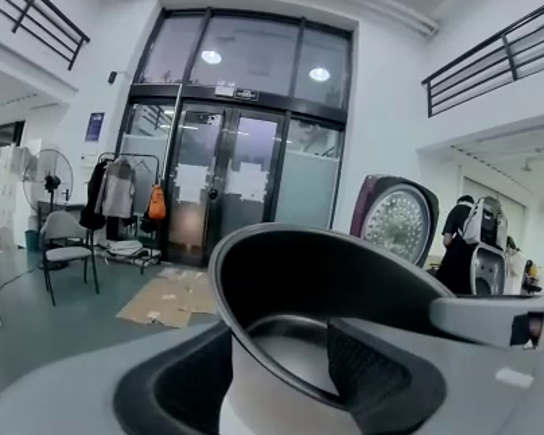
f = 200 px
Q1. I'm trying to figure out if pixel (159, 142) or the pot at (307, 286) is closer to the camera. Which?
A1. The pot at (307, 286) is nearer the lens.

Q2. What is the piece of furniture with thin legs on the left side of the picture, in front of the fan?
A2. A grey chair

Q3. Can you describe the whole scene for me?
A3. A gripper with dark pads is at a round, dark-lined pot in the foreground of a tall, white-walled room. Behind it are large glass doors, with a clothes rack, a chair and a fan to the left and flattened cardboard on the floor. On the right, a person in dark clothes stands near a backpack, and there are railings higher up on both sides.

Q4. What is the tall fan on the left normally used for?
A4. Blowing air to cool people

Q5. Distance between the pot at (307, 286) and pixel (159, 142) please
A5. I get 3.42 meters.

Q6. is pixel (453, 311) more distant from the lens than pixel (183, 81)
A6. No

